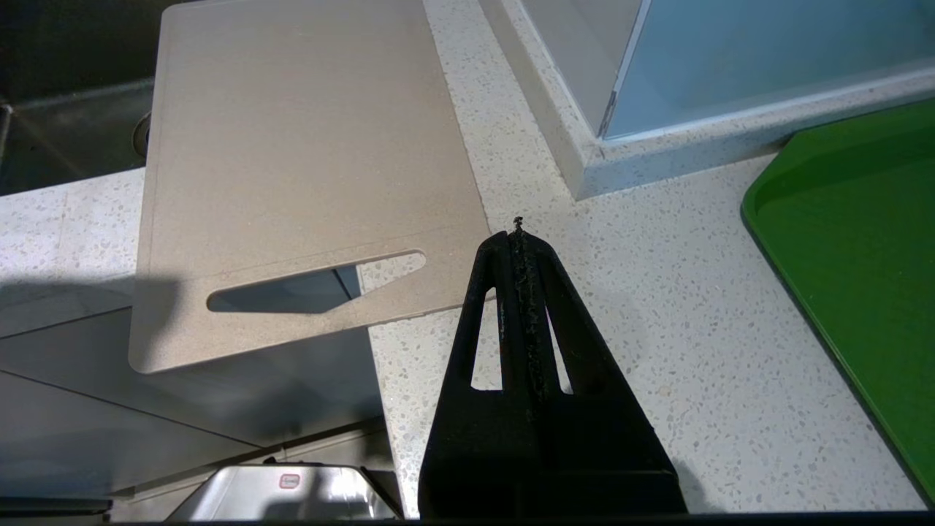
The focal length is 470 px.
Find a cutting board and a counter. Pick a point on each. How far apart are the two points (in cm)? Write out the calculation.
Cutting board: at (307, 168), depth ≈ 35.7 cm
Counter: at (657, 307), depth ≈ 30.3 cm
Difference in the image plane ≈ 26.4 cm
Depth difference = 35.7 - 30.3 = 5.4 cm
Straight-line distance = sqrt(difference in the image plane^2 + depth difference^2) = sqrt(26.4^2 + 5.4^2) = 26.9 cm
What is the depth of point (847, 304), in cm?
29.6
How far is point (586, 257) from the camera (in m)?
0.323
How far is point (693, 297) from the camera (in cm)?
30.5
